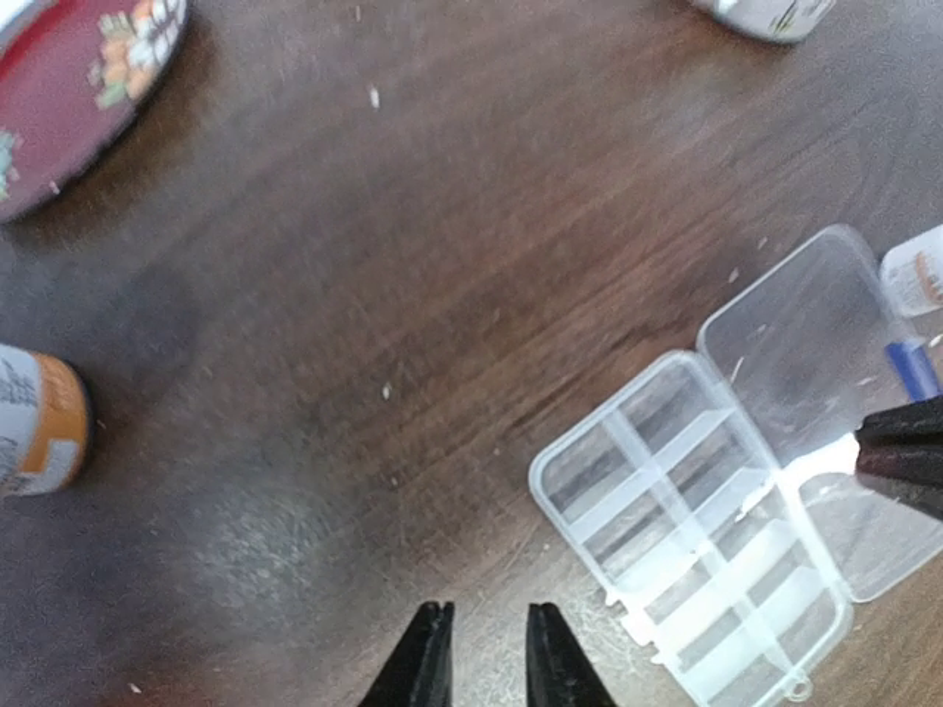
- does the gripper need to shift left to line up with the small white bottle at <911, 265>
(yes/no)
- No
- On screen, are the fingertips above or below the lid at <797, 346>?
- Below
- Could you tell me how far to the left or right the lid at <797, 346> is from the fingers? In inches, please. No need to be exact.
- Right: 5 inches
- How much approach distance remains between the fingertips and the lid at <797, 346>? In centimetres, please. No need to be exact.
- ~9 centimetres
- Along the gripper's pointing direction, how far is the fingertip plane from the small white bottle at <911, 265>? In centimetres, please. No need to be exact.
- ~10 centimetres
